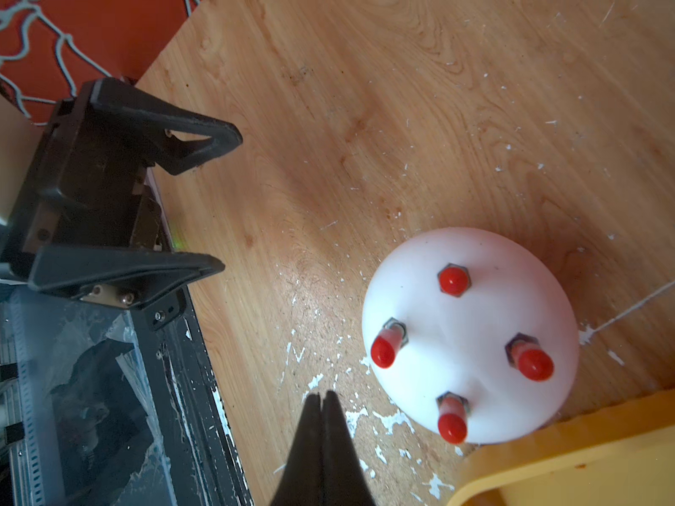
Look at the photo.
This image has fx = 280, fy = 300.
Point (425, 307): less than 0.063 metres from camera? No.
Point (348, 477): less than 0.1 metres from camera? Yes.
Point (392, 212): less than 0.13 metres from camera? No.
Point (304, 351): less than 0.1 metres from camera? No.
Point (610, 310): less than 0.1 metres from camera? No.
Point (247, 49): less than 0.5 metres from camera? Yes.
